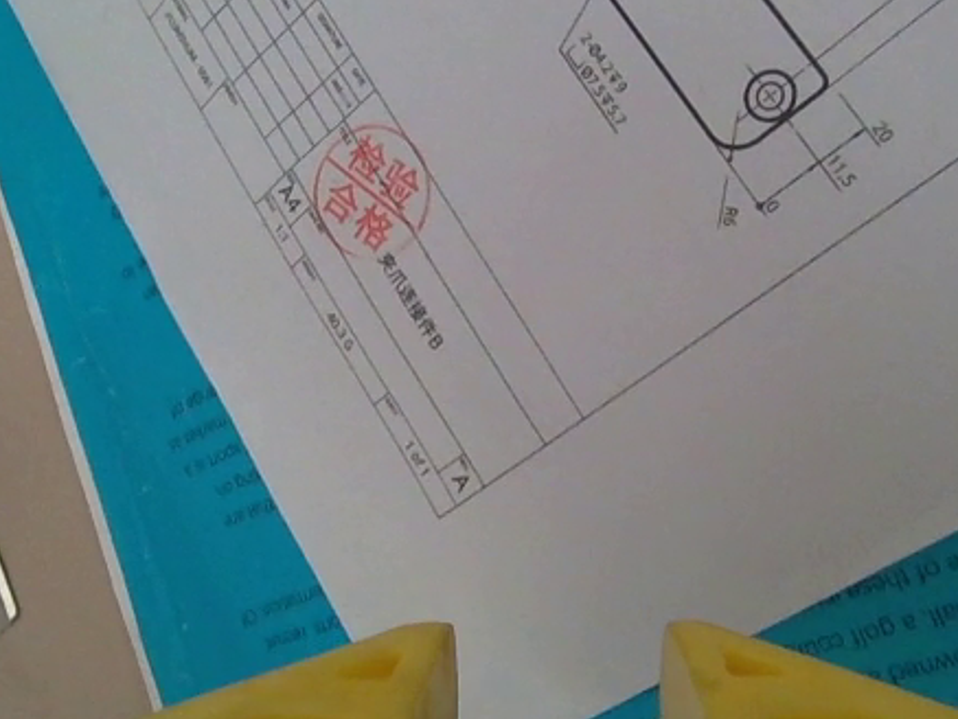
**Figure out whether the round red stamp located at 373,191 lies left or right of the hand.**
left

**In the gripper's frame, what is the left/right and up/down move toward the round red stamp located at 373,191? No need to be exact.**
left: 1 inch, then up: 1 inch

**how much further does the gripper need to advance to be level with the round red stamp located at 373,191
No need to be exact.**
3 inches

